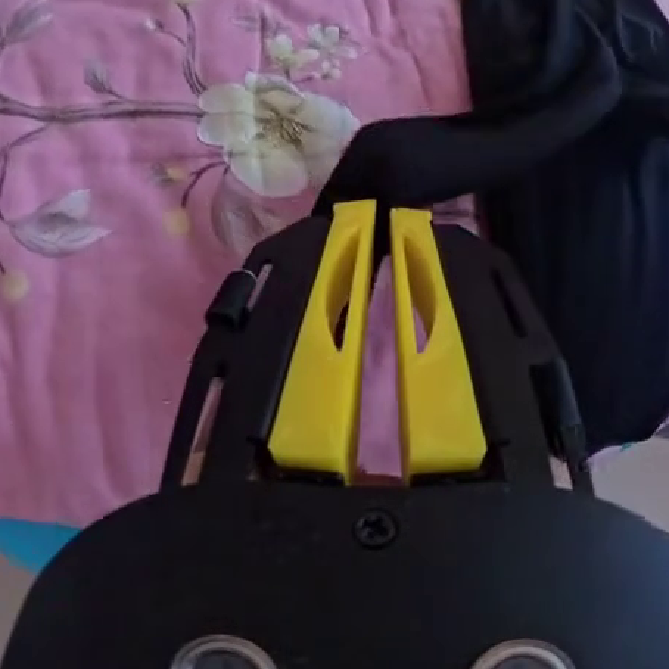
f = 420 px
[INFO] the point at (609, 535) z distance from camera: 51 mm.
[INFO] the point at (500, 385) camera depth: 74 mm.
[INFO] depth order the point at (258, 145) vs the point at (223, 535) - farther: The point at (258, 145).
